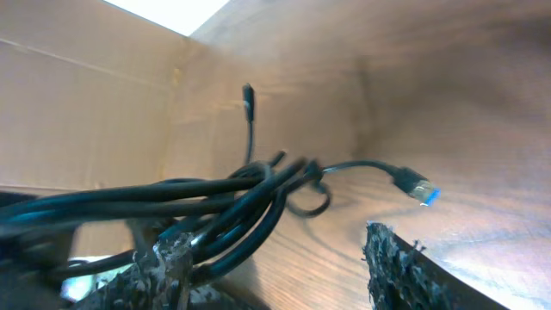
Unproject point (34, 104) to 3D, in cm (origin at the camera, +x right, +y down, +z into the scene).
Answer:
(-66.8, -13.7, 77.3)

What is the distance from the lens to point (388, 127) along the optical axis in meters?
0.35

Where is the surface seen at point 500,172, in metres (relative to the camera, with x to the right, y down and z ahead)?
(0.209, 0.017, 0.254)

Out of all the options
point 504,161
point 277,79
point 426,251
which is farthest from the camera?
point 277,79

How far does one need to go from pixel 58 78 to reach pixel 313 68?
0.77 metres

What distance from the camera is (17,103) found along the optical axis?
2.461 feet

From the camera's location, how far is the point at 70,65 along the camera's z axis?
2.688 feet

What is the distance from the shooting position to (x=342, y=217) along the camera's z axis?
381 millimetres

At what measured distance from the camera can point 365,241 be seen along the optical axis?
13.74 inches

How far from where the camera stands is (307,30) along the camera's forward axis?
50.4cm

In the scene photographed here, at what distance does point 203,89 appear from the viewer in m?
0.83

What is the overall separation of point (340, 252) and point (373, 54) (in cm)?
27.5

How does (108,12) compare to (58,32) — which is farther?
(108,12)

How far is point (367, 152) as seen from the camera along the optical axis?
36.7 cm

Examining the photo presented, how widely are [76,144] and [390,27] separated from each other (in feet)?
2.95

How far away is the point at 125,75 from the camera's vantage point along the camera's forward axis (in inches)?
36.14

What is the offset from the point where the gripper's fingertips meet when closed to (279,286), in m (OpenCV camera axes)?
(0.011, 0.182, 0.360)

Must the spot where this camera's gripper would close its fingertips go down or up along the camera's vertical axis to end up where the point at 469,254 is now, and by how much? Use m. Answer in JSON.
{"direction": "down", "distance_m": 0.061}

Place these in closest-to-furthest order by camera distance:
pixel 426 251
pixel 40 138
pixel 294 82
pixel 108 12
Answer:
pixel 426 251
pixel 294 82
pixel 40 138
pixel 108 12

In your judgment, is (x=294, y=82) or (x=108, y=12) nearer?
(x=294, y=82)

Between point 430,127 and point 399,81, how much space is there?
7.5 centimetres

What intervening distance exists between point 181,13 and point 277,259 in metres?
0.83

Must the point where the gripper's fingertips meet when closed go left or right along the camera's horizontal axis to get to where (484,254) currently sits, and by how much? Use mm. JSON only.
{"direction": "right", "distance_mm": 195}

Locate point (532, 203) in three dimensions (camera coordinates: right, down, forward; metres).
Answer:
(0.220, 0.042, 0.234)

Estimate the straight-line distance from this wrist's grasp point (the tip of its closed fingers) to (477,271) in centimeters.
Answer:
26.0

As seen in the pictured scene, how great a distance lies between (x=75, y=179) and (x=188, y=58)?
0.53 m

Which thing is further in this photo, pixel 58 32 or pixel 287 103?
pixel 58 32
